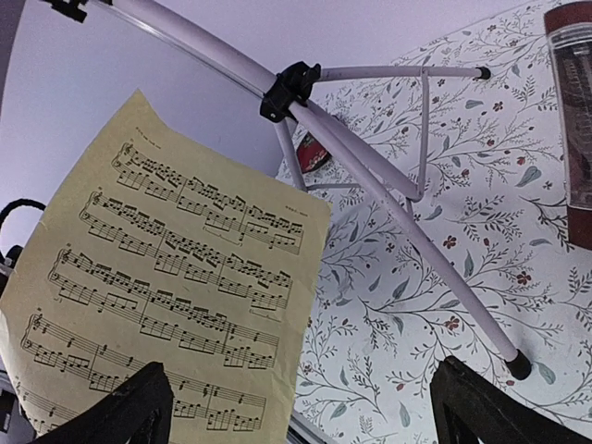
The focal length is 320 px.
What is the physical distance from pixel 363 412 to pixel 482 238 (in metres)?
0.24

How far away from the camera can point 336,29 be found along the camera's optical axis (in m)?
0.59

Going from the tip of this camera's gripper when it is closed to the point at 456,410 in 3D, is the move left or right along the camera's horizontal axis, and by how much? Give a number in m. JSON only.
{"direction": "right", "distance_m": 0.049}

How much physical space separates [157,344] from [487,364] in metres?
0.28

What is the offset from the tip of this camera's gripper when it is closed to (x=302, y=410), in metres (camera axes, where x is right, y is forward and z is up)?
(0.005, 0.306, -0.221)

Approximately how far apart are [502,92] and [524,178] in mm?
148

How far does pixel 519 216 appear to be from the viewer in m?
0.27

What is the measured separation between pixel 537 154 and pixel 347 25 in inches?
18.78

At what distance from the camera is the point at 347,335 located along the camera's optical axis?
1.325ft

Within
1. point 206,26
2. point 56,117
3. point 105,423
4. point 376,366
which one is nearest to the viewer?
point 105,423

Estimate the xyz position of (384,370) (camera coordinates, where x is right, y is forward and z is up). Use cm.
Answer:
(10.1, 33.1, -17.5)

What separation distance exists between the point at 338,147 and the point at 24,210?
29.96 inches

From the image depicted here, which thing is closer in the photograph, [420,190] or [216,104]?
[420,190]

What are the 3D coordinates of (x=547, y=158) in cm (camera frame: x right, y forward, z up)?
(27.3, 26.5, 6.8)

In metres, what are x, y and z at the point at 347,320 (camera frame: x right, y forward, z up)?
(0.069, 0.419, -0.138)

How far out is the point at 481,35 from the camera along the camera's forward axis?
1.360 feet

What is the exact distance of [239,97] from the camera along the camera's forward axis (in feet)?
2.87

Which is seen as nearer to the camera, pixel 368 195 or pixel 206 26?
pixel 368 195

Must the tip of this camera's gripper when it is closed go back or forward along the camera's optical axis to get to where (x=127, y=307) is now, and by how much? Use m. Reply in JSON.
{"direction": "forward", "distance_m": 0.093}

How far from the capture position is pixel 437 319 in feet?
1.01

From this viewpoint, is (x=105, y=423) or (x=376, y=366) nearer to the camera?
(x=105, y=423)

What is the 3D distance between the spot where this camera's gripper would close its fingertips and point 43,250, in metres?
0.19

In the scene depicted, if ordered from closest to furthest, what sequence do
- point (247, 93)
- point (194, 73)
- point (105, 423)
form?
point (105, 423)
point (194, 73)
point (247, 93)

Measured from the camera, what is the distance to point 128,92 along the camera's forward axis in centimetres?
69.8

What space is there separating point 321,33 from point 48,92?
691 mm

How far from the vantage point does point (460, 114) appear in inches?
15.74

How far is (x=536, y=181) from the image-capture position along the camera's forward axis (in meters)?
0.27
